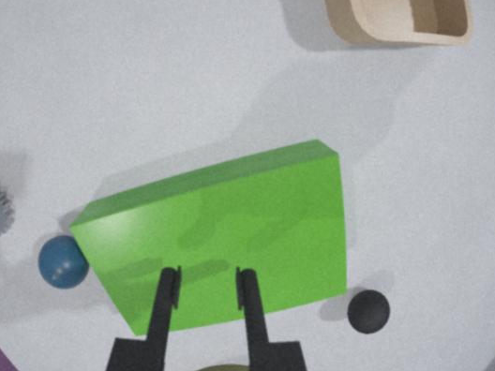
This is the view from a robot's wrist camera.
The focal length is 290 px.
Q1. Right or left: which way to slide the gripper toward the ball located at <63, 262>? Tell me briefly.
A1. From the hand's current position, the ball located at <63, 262> is to the left.

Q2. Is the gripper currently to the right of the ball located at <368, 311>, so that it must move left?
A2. no

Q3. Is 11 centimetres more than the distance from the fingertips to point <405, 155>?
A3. no

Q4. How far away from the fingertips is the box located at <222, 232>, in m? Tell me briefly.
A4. The box located at <222, 232> lies roughly 0.025 metres from the fingertips.

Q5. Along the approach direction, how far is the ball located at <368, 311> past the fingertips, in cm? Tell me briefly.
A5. To be level with the ball located at <368, 311>, the gripper must still advance 2.1 centimetres.

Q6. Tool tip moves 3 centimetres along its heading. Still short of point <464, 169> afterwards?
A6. yes

